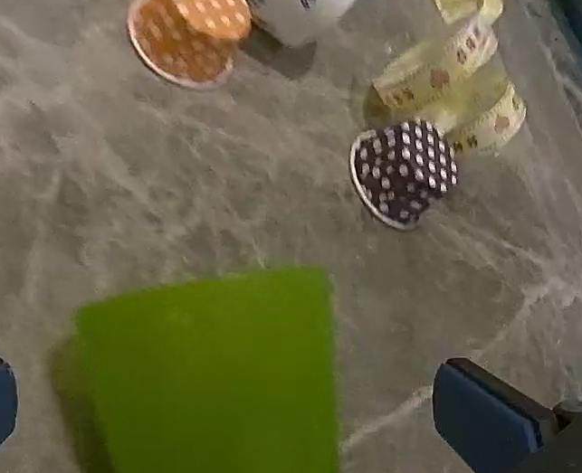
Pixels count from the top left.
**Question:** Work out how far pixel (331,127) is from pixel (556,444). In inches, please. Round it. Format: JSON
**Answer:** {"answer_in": 9}

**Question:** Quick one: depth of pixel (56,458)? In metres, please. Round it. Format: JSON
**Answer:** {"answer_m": 0.18}

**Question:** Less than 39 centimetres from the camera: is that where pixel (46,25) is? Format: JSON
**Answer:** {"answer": true}

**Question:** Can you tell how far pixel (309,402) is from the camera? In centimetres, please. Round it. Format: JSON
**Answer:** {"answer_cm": 16}

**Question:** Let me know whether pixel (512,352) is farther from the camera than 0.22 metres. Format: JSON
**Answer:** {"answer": true}

